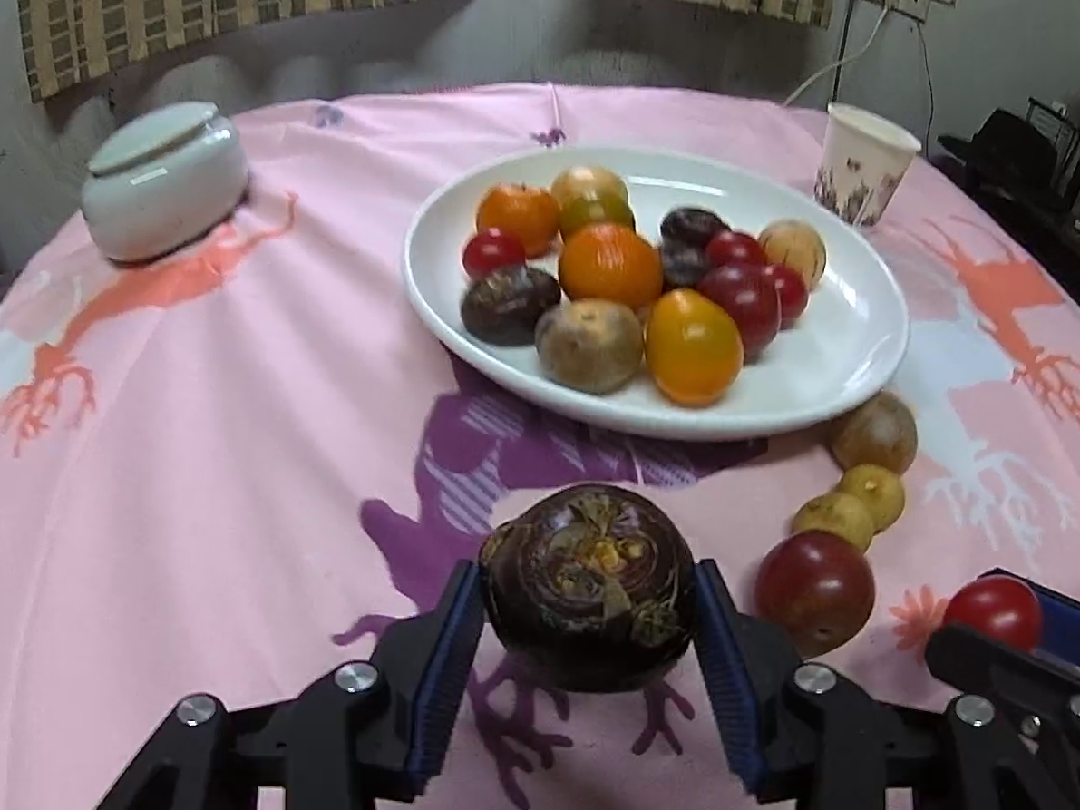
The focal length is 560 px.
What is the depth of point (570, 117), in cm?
43.5
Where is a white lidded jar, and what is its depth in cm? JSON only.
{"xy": [160, 181], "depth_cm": 25.9}
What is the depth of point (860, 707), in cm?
6.8
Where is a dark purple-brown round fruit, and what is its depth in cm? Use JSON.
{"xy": [583, 616], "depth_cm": 9.9}
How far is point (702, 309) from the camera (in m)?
0.20
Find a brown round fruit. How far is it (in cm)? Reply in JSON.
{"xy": [875, 434], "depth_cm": 20.2}
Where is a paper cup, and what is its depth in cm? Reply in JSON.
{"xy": [865, 161], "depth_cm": 30.8}
